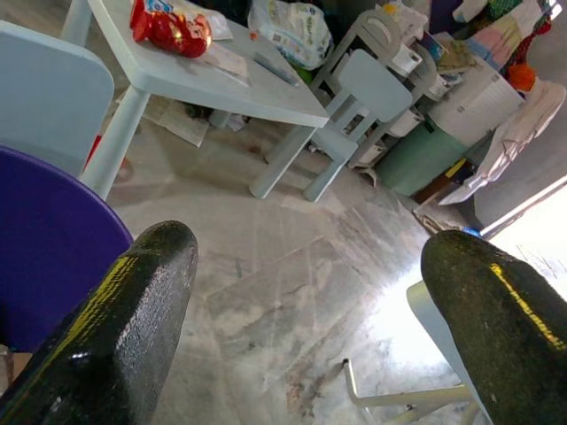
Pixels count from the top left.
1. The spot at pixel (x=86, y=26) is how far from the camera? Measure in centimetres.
The distance from the camera to the spot at pixel (x=86, y=26) is 100.7 cm.
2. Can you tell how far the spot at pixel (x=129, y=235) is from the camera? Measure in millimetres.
The depth of the spot at pixel (x=129, y=235) is 342 mm.
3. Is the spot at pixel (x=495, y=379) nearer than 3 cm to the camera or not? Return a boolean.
false
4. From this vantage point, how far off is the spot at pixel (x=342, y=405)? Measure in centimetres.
The distance from the camera to the spot at pixel (x=342, y=405) is 106.3 cm.
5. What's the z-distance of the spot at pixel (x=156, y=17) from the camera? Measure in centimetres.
The z-distance from the camera to the spot at pixel (x=156, y=17) is 78.8 cm.
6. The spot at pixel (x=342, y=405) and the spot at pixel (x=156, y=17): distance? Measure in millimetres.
The actual distance between the spot at pixel (x=342, y=405) and the spot at pixel (x=156, y=17) is close to 1138 mm.
